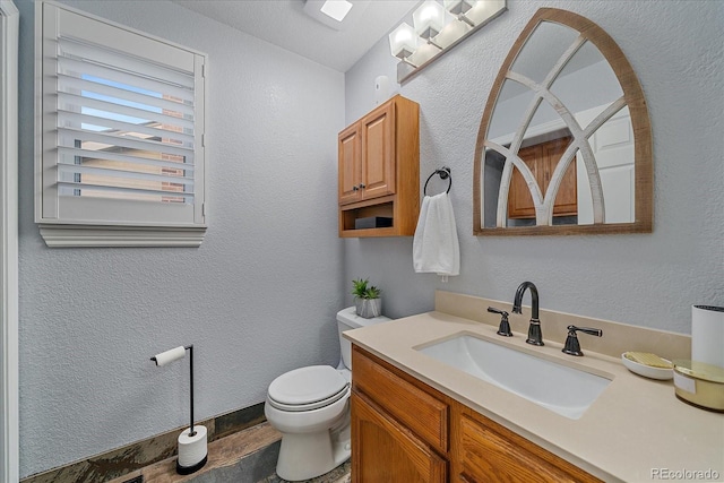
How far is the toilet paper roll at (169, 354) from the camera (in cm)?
134.0
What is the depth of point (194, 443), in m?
1.369
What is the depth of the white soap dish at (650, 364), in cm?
69.0
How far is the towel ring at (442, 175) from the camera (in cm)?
133.5
